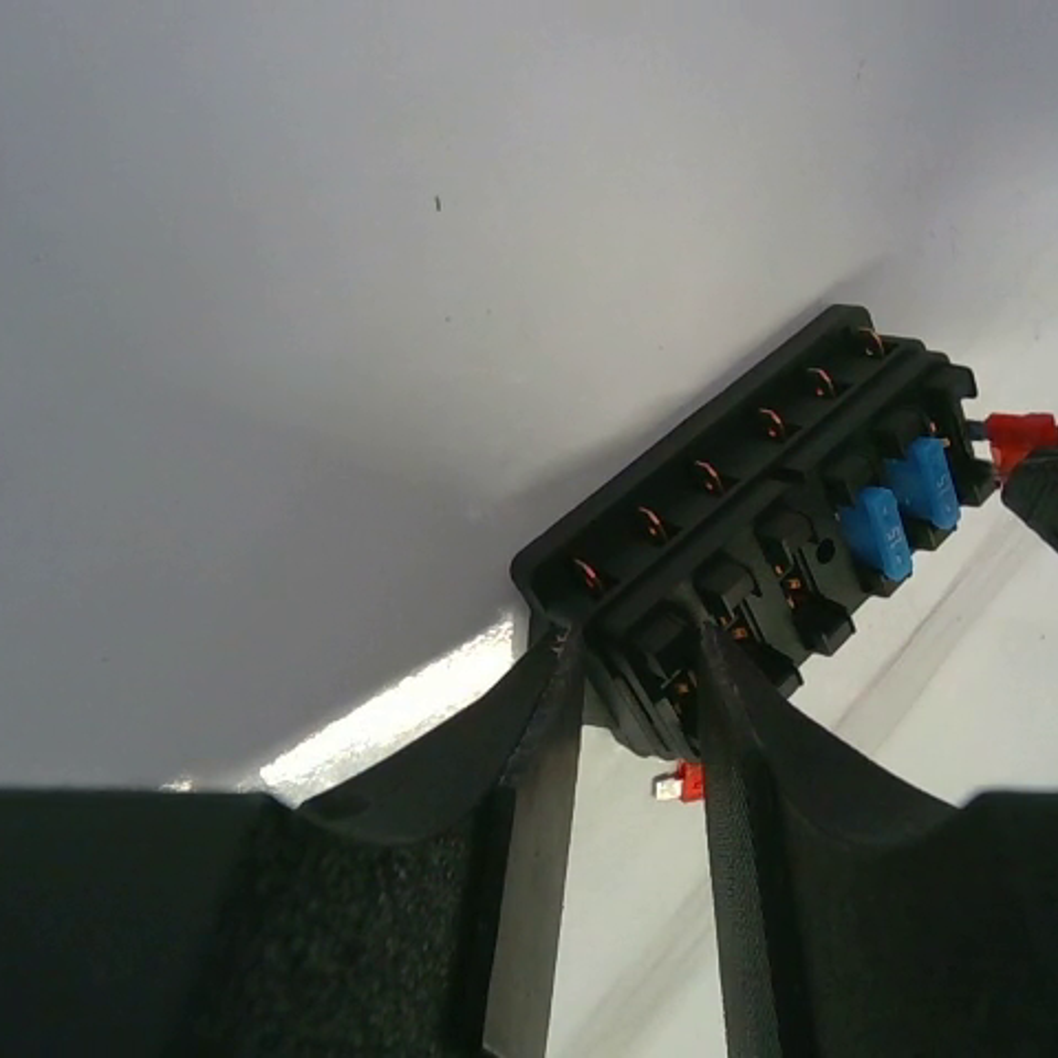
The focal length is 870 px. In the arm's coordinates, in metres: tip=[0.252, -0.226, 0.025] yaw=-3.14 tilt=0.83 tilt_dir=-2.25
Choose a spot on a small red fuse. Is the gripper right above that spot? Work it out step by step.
Small red fuse: pixel (1015, 435)
Where the gripper would land: (603, 636)
Error right in the image ≈ 0.079 m
Error up in the image ≈ 0.031 m
Image right, in the arm's axes = (cos(yaw), sin(yaw)) = (cos(-3.14), sin(-3.14)) = (-1.000, -0.002)
Image up, in the arm's axes = (-sin(yaw), cos(yaw)) = (0.002, -1.000)
Move = error right · image right + error up · image up = 0.079 · (-1.000, -0.002) + 0.031 · (0.002, -1.000) = (-0.079, -0.031) m
New position = tip + move = (0.252, -0.226) + (-0.079, -0.031) = (0.173, -0.257) m
Length of the move = √((-0.079)² + (-0.031)²) = 0.085 m
Lined up (within 0.02 m)? 0.085 ≥ 0.02, so no
